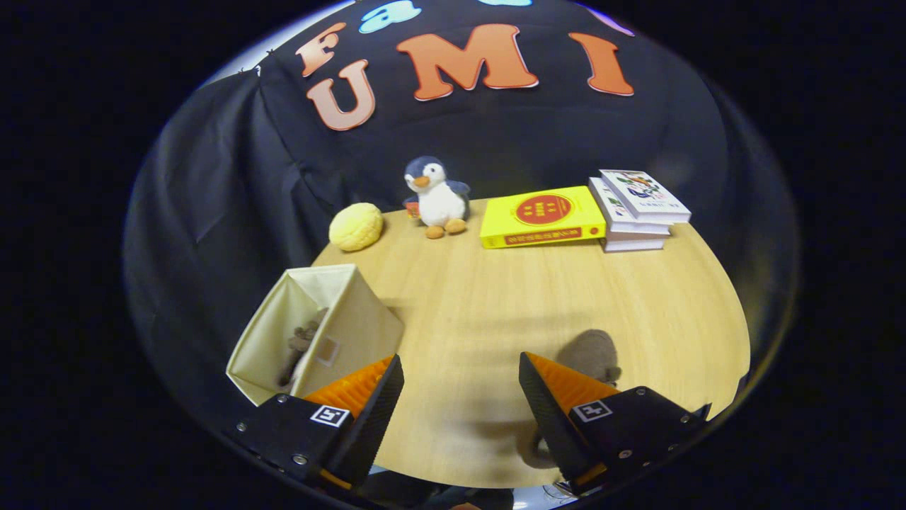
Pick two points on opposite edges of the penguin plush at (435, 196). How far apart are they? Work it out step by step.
True size ≈ 13.6 cm
Edge pixels: (413, 196), (467, 198)
Size in pixels = √((467 - 413)² + (198 - 196)²) = 54 px
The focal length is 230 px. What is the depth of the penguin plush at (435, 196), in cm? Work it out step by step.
Depth = focal length × true size / size in pixels = 230 × 13.6 / 54 = 57.9 cm
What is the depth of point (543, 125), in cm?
49.8
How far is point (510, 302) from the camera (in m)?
0.382
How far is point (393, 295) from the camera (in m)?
0.466
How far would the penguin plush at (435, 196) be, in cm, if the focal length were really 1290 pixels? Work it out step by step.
Depth = focal length × true size / size in pixels = 1290 × 13.6 / 54 = 324.9 cm
